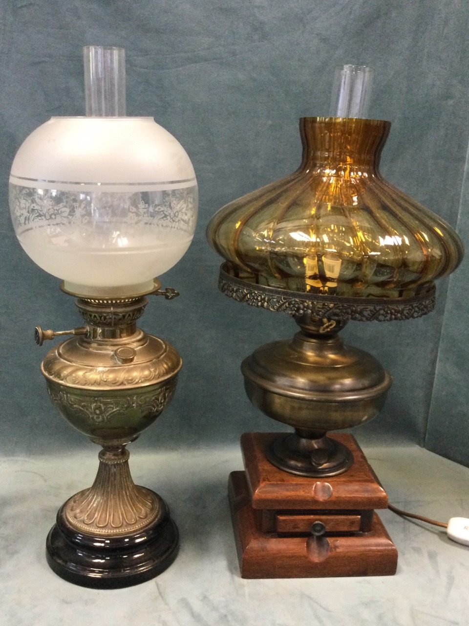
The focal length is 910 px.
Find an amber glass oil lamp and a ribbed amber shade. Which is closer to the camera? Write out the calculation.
Amber glass oil lamp: at (312, 373), depth ≈ 101.9 cm
Ribbed amber shade: at (336, 223), depth ≈ 91.8 cm
Comparison: 91.8 < 101.9
Closer: ribbed amber shade
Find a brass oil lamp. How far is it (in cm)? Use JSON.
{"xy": [111, 268], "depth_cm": 92.0}
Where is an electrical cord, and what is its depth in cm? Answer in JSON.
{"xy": [416, 516], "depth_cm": 116.2}
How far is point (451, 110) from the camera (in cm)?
120.5
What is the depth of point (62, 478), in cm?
123.0
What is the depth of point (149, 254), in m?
0.93
